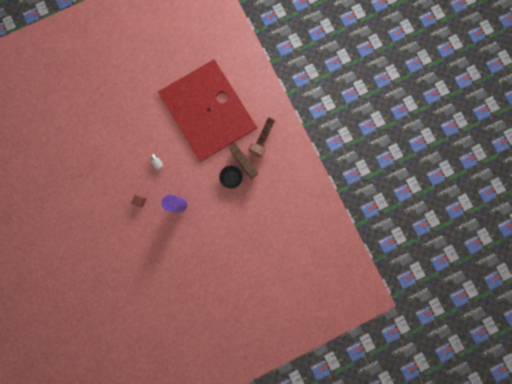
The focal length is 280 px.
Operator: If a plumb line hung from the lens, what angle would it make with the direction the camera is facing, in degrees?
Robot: 5
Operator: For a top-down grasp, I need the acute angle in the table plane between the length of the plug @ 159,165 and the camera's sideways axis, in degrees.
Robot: 56
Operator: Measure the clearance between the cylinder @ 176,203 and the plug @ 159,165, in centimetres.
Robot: 7.6
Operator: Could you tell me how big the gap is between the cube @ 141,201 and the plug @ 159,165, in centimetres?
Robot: 6.9
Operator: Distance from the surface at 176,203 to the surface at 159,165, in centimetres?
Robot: 12.0
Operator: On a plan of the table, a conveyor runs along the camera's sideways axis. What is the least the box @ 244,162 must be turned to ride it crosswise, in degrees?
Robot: 37
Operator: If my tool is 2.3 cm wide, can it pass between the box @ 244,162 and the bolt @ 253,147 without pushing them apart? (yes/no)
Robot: No
